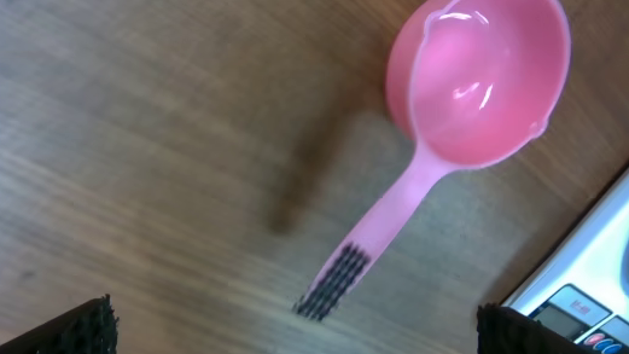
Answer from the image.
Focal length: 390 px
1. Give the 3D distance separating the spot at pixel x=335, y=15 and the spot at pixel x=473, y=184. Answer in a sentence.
From the spot at pixel x=335, y=15 to the spot at pixel x=473, y=184 it is 11.9 cm.
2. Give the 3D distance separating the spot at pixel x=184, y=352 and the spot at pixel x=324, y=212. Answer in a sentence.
From the spot at pixel x=184, y=352 to the spot at pixel x=324, y=212 it is 10.6 cm.
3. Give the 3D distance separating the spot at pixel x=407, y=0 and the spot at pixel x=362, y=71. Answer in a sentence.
From the spot at pixel x=407, y=0 to the spot at pixel x=362, y=71 it is 3.4 cm.
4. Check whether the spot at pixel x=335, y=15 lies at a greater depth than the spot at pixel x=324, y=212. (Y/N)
N
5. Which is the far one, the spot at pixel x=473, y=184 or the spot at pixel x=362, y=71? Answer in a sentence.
Comparing how far the spot at pixel x=473, y=184 and the spot at pixel x=362, y=71 are from the camera, the farther is the spot at pixel x=473, y=184.
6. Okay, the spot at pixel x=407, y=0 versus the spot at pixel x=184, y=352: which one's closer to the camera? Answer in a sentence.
Between the spot at pixel x=407, y=0 and the spot at pixel x=184, y=352, the one closer to the camera is the spot at pixel x=407, y=0.
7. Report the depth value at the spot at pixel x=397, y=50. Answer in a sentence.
The estimated depth of the spot at pixel x=397, y=50 from the camera is 15.7 cm.
